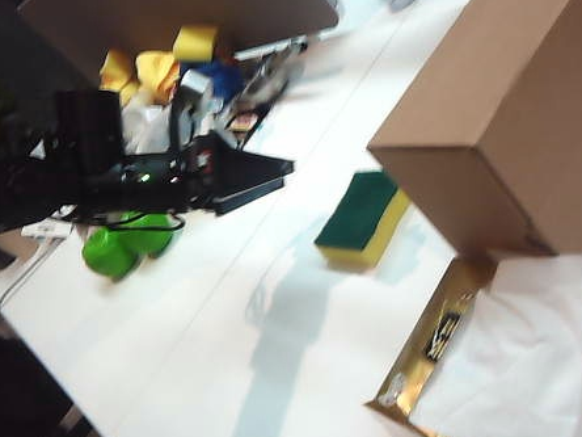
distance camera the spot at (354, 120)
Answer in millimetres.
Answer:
797
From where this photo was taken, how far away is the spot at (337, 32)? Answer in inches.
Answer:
40.2
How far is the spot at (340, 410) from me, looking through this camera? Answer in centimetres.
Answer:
49.9
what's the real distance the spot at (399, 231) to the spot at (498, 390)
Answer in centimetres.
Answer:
25.5
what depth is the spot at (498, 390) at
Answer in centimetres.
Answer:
36.0
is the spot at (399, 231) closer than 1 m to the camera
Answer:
yes
